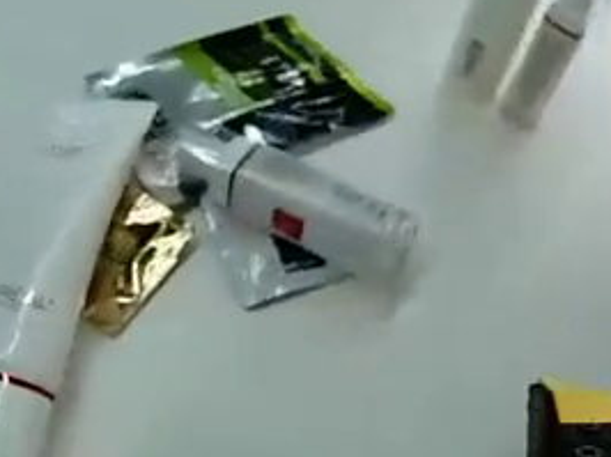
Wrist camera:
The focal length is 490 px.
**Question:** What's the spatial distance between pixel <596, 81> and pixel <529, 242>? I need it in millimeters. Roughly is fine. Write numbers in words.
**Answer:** Two hundred thirty-seven millimetres

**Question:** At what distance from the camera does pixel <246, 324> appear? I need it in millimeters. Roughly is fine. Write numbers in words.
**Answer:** Two hundred five millimetres

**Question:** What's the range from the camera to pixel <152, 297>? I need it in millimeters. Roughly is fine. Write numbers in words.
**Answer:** Two hundred four millimetres

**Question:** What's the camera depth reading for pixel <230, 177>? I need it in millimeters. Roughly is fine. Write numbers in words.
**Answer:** Two hundred eleven millimetres

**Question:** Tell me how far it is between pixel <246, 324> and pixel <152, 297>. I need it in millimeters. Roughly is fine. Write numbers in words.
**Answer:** Forty-three millimetres

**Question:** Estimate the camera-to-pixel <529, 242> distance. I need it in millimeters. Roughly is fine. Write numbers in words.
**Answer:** Two hundred fifty-eight millimetres

